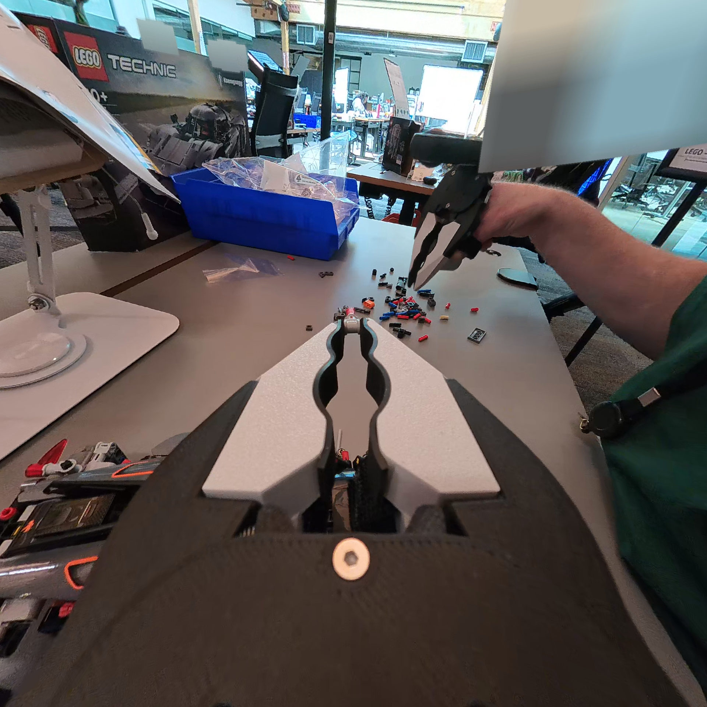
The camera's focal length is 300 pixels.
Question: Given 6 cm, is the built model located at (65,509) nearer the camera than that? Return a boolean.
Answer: False

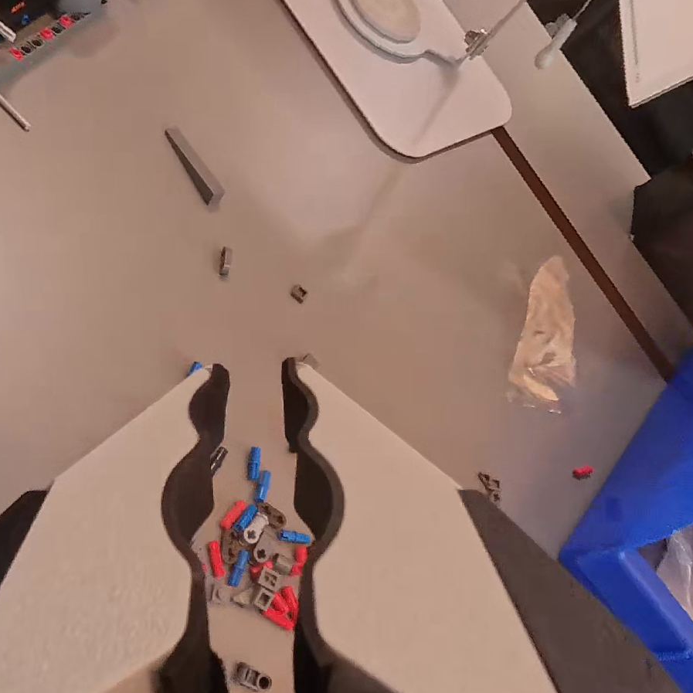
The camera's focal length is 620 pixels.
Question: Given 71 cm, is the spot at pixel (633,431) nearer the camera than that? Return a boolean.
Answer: True

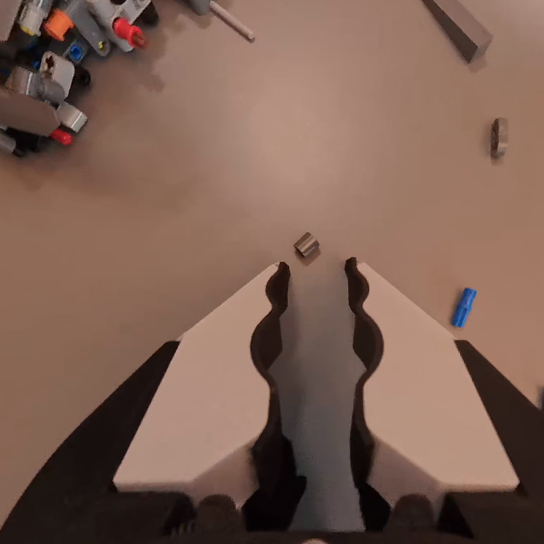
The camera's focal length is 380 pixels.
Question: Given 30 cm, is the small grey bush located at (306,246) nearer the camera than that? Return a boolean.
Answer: True

